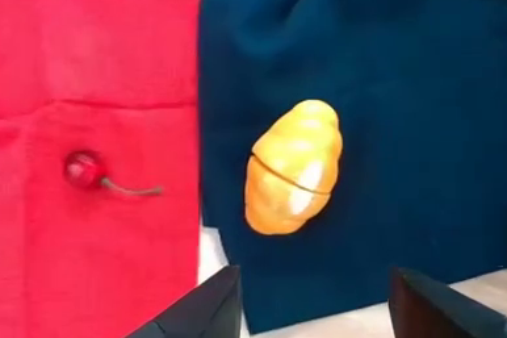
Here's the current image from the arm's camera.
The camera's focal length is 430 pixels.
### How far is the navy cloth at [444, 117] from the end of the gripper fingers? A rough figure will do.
160 mm

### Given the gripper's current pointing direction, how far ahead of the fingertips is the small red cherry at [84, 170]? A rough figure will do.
137 mm

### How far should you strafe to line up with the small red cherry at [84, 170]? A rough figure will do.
left by 122 mm

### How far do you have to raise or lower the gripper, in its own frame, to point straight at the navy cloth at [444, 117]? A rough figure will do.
up by 21 mm

